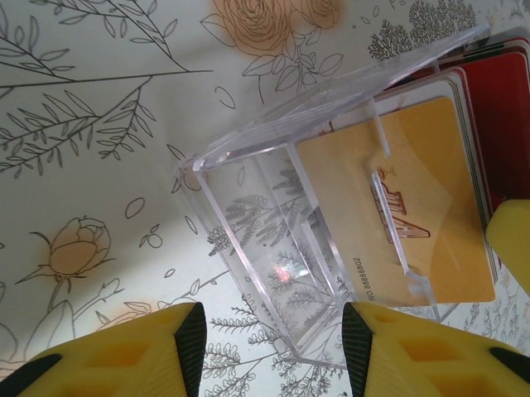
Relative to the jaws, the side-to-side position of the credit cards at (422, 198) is 5.3 centimetres to the right.
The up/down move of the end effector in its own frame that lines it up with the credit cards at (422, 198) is 2.2 centimetres up.
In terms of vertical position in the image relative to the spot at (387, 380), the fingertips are further up.
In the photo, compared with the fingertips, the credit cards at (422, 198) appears higher.
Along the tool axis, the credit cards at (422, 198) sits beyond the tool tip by 3.3 centimetres.
